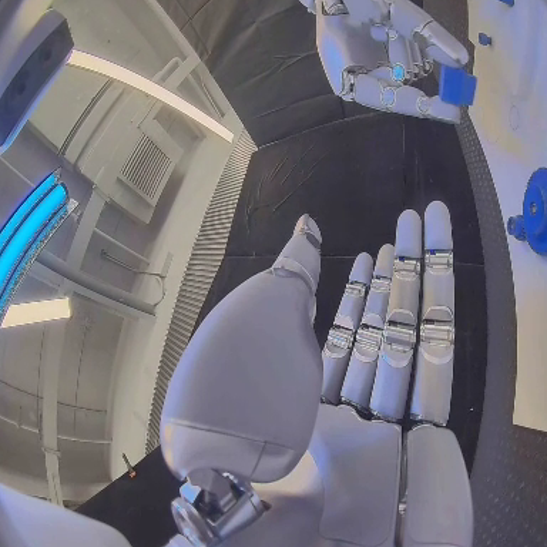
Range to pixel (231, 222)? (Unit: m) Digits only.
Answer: 1.29
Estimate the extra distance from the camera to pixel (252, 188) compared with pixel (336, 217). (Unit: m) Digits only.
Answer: 0.40
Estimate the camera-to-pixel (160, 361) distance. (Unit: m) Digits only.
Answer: 1.36
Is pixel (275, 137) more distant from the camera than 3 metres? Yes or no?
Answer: No.
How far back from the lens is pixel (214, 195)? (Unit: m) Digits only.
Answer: 1.56
